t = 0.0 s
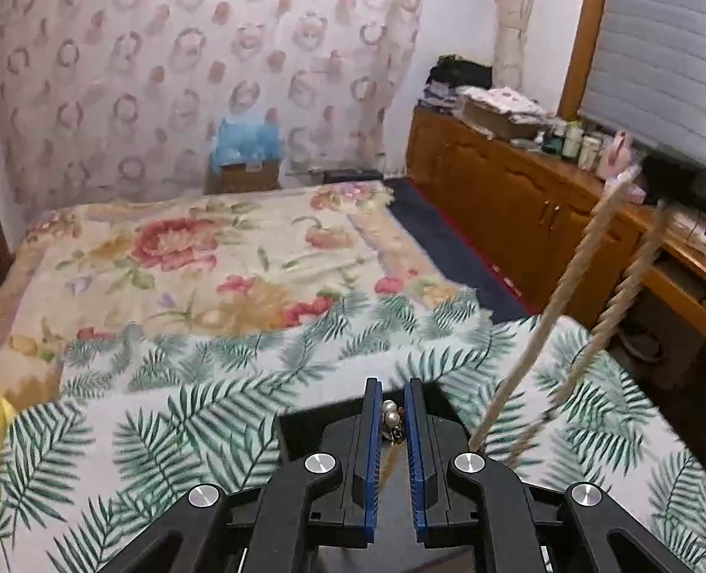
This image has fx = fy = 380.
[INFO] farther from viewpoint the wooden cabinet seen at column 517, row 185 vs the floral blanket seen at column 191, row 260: the wooden cabinet
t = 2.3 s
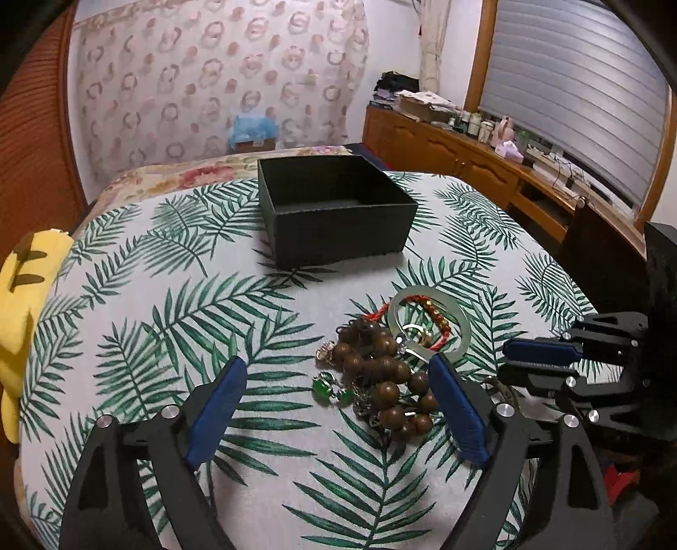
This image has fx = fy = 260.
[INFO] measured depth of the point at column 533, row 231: 3.6 feet
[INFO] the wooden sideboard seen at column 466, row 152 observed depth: 4.0 feet
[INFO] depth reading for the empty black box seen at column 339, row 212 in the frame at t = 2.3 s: 0.6 feet
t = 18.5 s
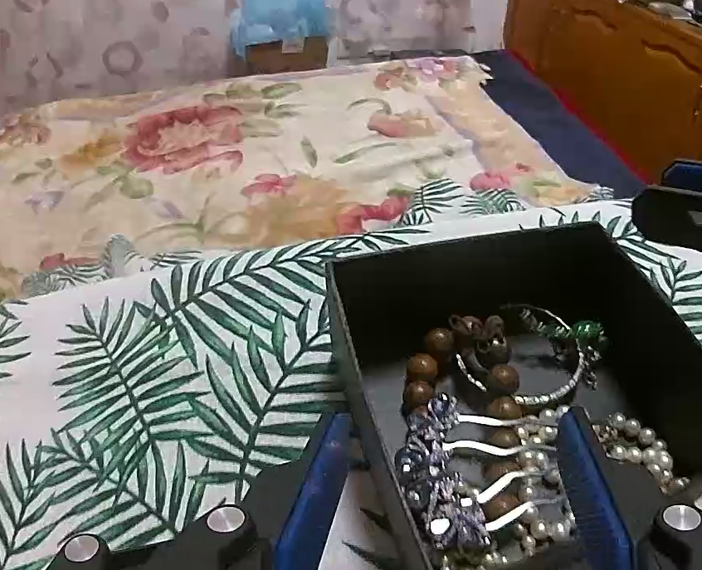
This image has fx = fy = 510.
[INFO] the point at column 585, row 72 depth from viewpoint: 5.2 feet
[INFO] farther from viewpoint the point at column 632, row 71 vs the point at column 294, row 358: the point at column 632, row 71
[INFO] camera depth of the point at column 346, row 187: 2.8 feet
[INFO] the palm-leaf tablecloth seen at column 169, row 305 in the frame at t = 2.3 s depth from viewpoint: 0.6 feet
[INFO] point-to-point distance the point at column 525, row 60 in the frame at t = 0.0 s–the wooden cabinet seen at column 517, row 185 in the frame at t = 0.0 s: 3.0 feet
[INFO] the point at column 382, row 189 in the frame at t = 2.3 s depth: 0.9 feet
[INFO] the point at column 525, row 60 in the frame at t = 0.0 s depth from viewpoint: 5.6 feet
